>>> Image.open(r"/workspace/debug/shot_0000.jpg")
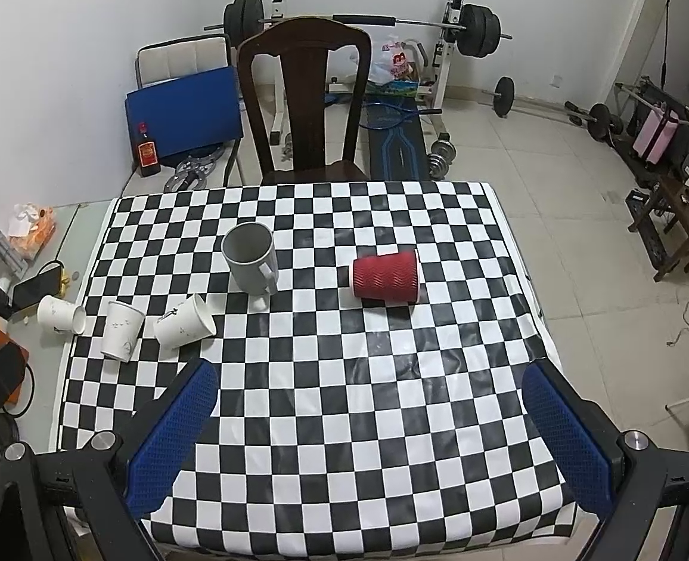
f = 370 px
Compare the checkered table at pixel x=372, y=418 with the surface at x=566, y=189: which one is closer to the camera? the checkered table at pixel x=372, y=418
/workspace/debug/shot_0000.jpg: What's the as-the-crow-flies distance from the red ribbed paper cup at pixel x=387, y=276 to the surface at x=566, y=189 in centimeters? 185.5 cm
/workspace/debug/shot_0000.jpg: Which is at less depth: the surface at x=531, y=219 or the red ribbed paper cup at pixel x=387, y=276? the red ribbed paper cup at pixel x=387, y=276
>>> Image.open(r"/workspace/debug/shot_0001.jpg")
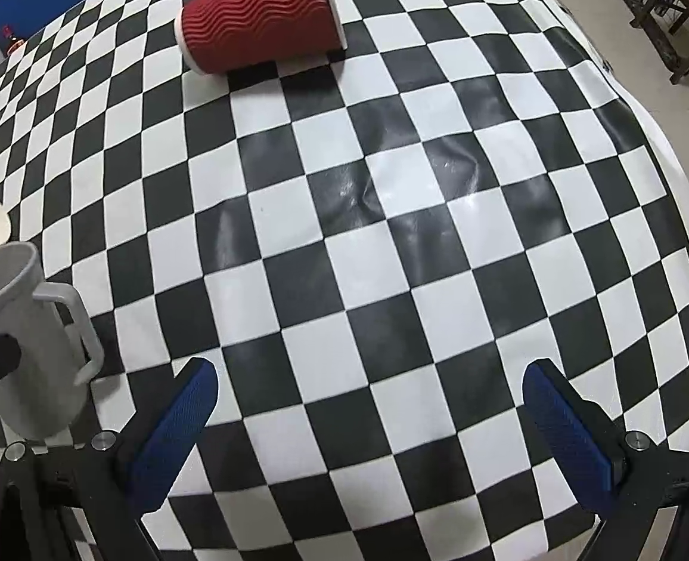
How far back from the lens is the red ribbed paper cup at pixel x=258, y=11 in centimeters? 17.6 cm
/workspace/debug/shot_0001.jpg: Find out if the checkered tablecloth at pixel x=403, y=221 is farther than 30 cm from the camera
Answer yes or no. no
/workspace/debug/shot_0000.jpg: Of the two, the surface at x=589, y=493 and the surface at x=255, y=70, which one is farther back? the surface at x=255, y=70
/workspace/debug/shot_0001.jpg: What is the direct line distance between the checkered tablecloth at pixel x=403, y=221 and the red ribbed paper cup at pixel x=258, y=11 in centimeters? 16.0 cm
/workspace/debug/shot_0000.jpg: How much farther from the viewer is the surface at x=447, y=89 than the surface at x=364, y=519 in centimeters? 182.6 cm
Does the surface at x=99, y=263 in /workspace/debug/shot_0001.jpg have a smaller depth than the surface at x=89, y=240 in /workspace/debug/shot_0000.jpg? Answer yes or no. yes
